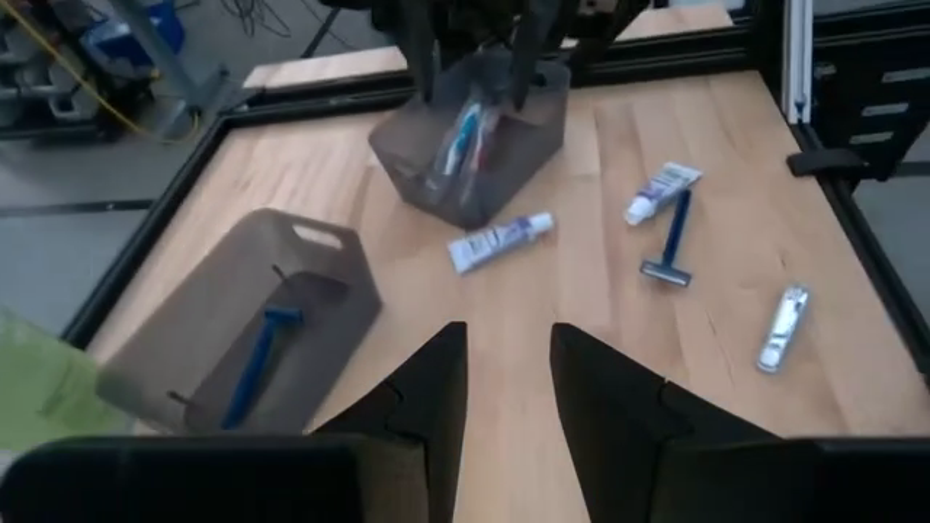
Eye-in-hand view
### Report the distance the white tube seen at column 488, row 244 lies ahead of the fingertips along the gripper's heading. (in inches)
Around 13.1 in.

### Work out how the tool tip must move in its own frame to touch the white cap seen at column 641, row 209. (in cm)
Right 14.8 cm; down 4.4 cm; forward 32.9 cm.

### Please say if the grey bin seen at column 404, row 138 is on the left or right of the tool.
Left.

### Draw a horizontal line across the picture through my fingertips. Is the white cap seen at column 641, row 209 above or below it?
Above.

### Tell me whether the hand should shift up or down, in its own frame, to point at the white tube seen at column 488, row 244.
Down.

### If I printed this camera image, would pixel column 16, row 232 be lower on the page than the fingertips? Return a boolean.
False.

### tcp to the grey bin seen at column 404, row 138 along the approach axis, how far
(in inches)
Around 17.1 in.

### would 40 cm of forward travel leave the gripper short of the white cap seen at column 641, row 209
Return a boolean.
False

